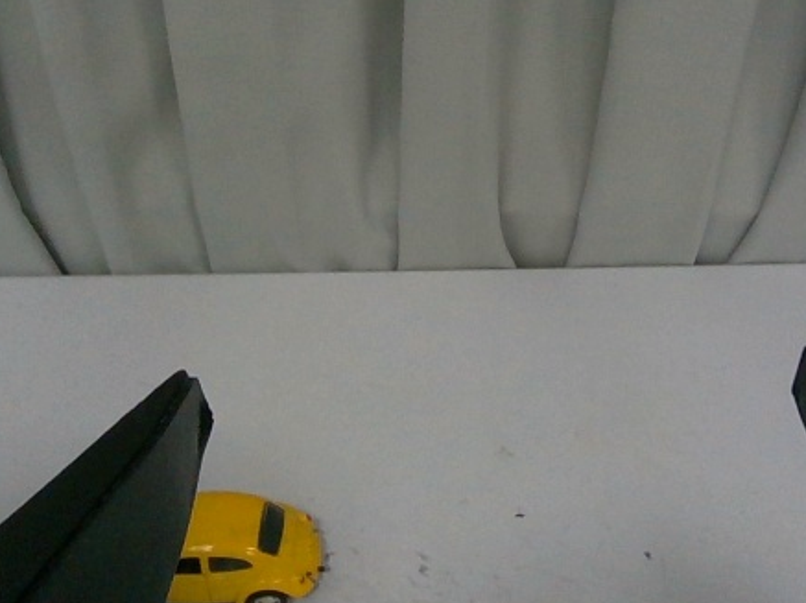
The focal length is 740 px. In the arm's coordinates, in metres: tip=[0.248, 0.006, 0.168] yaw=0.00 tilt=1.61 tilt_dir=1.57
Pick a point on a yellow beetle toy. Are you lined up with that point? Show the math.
Yellow beetle toy: pixel (246, 554)
Spot straight below the gripper: below the picture
Gap right in the picture ≈ -0.085 m
Gap up in the picture ≈ 0.137 m
Picture right, in the arm's axes = (cos(yaw), sin(yaw)) = (cos(0.00), sin(0.00)) = (1.000, 0.000)
Picture up, in the arm's axes = (-sin(yaw), cos(yaw)) = (0.000, 1.000)
Move = gap right * picture right + gap up * picture up = -0.085 * (1.000, 0.000) + 0.137 * (0.000, 1.000) = (-0.085, 0.137) m
New position = tip + move = (0.248, 0.006) + (-0.085, 0.137) = (0.163, 0.143) m
Distance to move = sqrt((-0.085)^2 + 0.137^2) = 0.161 m
Lined up (within 0.02 m)? 0.161 >= 0.02, so no
